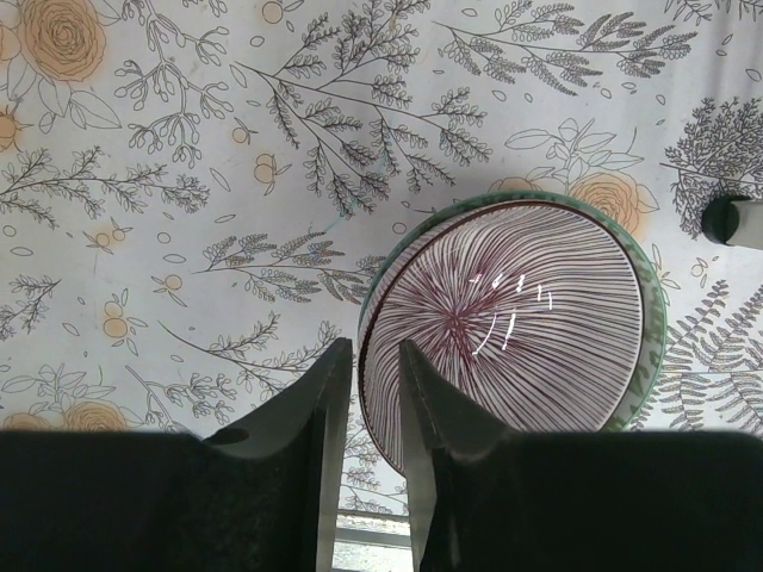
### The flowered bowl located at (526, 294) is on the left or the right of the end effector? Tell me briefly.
Right for the flowered bowl.

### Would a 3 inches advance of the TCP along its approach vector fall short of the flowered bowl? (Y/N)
N

